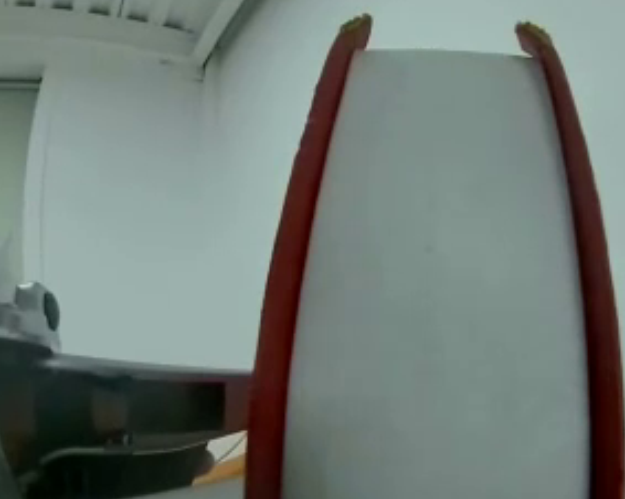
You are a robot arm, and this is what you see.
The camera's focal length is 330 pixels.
[request] Camera-to-white page block @ [433, 323] range? No need to be exact.
[reply] 2 inches
[request] quick check: point [228, 76] or point [427, 279] closer to cam?
a. point [228, 76]
b. point [427, 279]
[reply] b
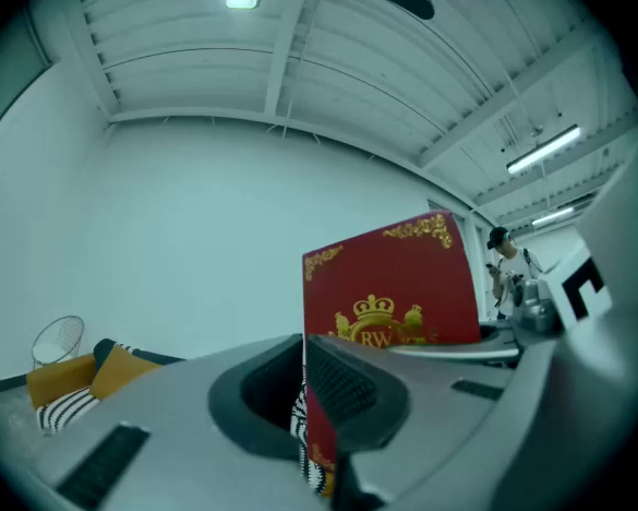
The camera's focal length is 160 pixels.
[request] Camera-to-book @ [395, 285] range?
a. 5 inches
b. 10 inches
c. 18 inches
[reply] a
[request] quick check: point [370, 323] or point [321, 179] closer to cam?
a. point [321, 179]
b. point [370, 323]
[reply] b
